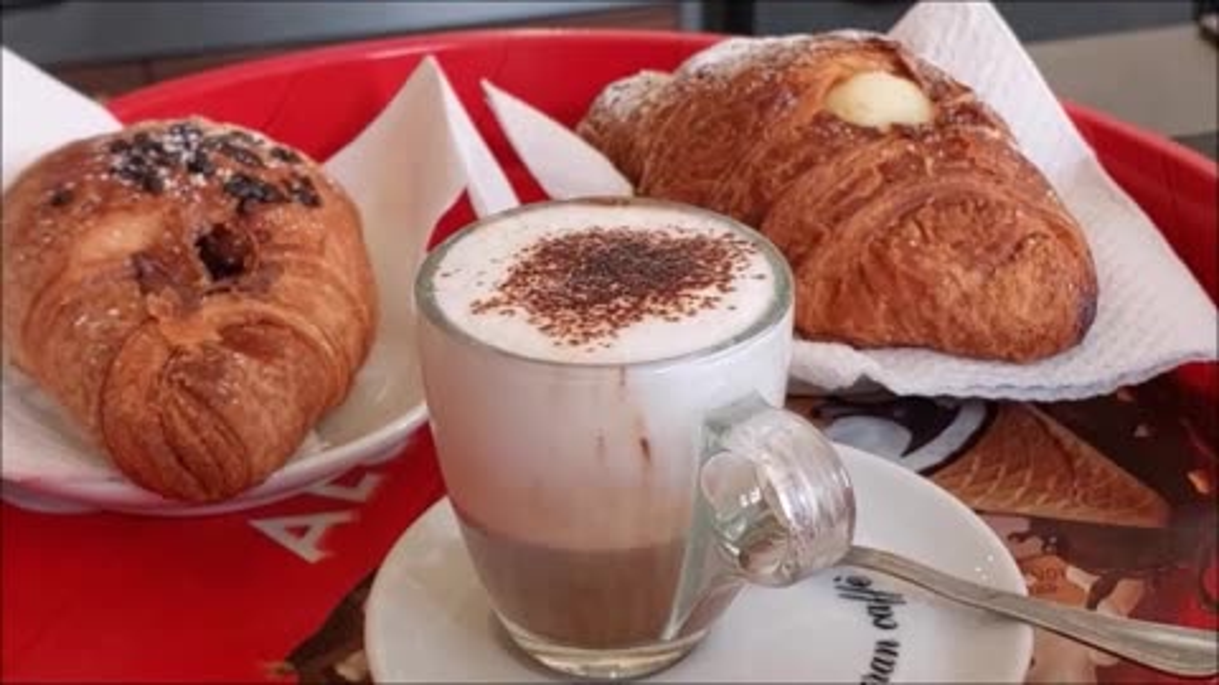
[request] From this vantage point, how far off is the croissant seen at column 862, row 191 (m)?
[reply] 0.686
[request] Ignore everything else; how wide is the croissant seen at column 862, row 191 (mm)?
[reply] 78
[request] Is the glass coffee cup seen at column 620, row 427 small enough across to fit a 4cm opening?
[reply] No.
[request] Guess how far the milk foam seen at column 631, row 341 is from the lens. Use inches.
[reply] 19.3
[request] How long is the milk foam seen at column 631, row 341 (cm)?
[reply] 6.8
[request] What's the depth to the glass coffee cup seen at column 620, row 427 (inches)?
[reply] 19.2
